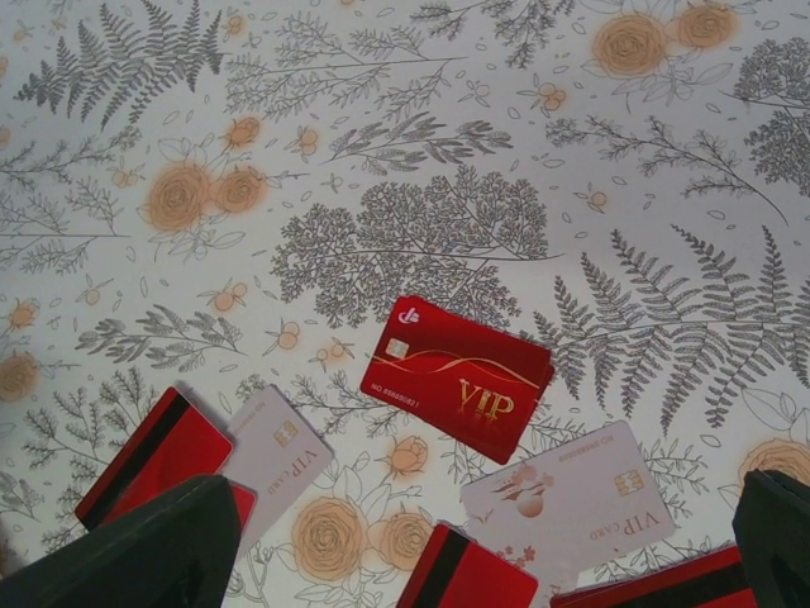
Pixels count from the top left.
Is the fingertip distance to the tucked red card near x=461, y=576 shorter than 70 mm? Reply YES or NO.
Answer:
NO
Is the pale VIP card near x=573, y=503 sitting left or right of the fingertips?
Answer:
right
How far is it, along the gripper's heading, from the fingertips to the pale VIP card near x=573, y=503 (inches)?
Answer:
4.6 in
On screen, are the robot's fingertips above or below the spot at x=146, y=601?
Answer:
above
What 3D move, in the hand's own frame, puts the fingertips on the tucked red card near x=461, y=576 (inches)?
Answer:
left: 0.5 in, then down: 5.8 in, then forward: 4.0 in
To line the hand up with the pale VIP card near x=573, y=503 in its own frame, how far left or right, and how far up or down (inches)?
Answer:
right: 1.5 in, then down: 4.6 in
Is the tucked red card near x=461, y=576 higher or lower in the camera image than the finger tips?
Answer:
lower
